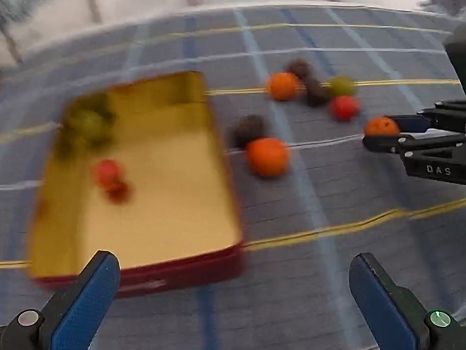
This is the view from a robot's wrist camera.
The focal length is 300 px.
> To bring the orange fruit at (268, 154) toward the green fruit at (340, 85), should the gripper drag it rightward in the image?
yes
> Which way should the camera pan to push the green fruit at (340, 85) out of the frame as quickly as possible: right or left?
left
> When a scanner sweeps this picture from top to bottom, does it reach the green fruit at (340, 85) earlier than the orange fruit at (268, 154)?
yes
